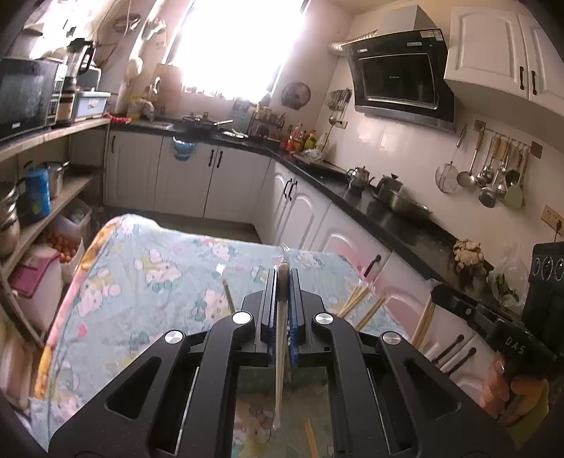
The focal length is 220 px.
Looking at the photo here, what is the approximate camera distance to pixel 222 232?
1617 mm

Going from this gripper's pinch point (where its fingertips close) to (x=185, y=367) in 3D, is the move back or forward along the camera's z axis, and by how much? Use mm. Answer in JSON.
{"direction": "back", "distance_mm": 70}

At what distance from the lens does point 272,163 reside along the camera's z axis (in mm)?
1586

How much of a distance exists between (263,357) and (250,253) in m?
0.55

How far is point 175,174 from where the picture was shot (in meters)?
1.39

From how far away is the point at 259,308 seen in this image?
0.09 meters

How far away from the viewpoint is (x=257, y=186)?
5.487 feet

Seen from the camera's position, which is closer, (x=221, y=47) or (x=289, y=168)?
(x=289, y=168)

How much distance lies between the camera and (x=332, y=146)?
6.057ft

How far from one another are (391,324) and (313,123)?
207.0 centimetres

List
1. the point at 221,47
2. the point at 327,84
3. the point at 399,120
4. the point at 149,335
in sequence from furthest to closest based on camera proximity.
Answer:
1. the point at 327,84
2. the point at 221,47
3. the point at 399,120
4. the point at 149,335

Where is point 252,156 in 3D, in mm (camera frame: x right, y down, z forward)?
(-213, -502, 1540)

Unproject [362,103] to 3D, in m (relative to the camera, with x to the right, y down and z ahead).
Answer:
(0.619, -0.926, 1.396)

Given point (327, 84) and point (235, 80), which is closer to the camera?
point (235, 80)

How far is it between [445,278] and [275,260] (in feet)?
1.59

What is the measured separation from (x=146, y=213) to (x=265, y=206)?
935 millimetres

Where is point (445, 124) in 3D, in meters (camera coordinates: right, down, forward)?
(0.877, -0.537, 0.824)

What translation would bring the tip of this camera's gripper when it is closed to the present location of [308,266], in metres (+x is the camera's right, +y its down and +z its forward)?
(0.083, 0.090, 0.516)

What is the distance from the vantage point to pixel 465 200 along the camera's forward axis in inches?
31.36

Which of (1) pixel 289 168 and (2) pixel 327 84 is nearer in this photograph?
(1) pixel 289 168

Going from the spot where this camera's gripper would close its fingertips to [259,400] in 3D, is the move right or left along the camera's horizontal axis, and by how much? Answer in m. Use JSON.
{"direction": "left", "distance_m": 0.034}

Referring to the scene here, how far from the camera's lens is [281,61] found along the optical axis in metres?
1.73

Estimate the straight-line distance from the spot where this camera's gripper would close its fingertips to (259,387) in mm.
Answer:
238

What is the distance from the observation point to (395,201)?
97.2 centimetres

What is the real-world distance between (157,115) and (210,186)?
871 millimetres

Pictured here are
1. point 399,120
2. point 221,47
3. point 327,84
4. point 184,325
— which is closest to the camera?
point 184,325

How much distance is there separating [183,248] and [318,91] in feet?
6.95
